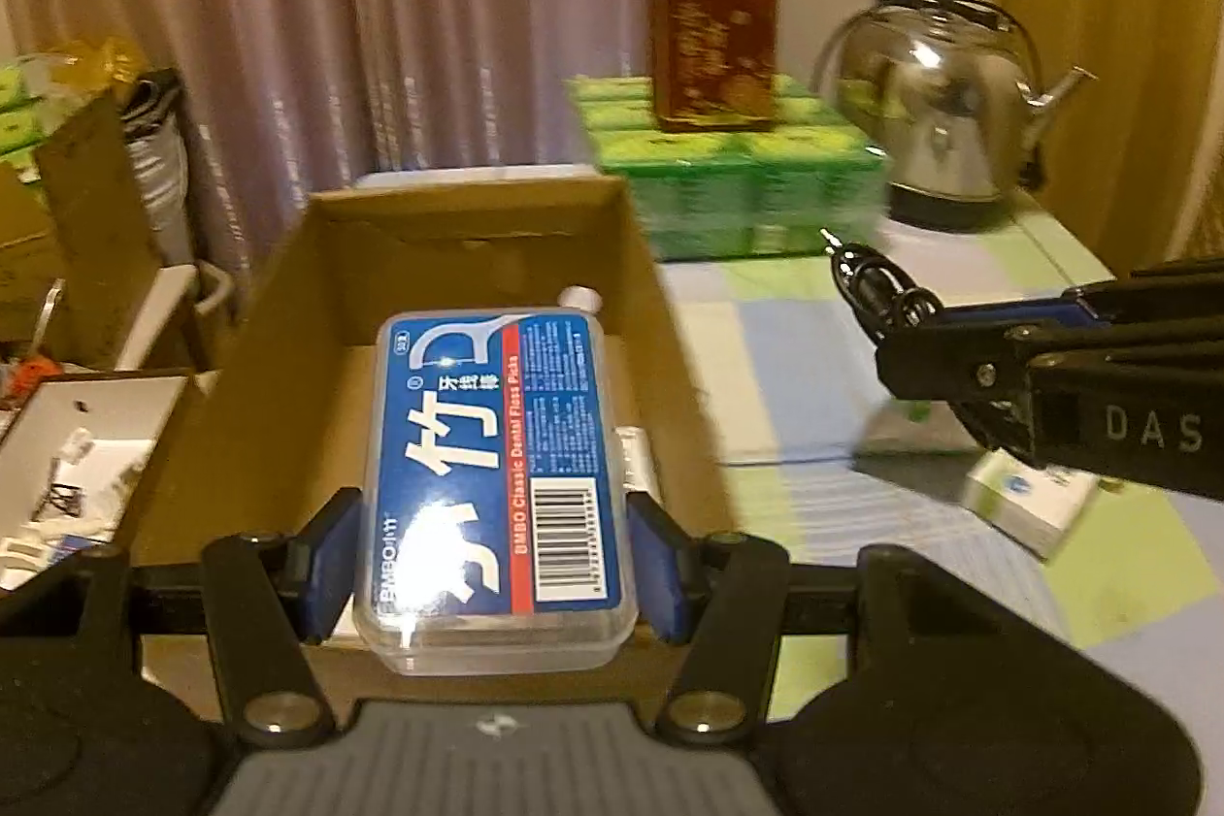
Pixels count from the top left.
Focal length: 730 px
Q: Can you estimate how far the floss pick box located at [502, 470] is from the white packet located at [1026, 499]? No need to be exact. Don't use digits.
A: three hundred seventy-four millimetres
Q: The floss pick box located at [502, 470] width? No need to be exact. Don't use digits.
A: fifty-three millimetres
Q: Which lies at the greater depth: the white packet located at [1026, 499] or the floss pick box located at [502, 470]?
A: the white packet
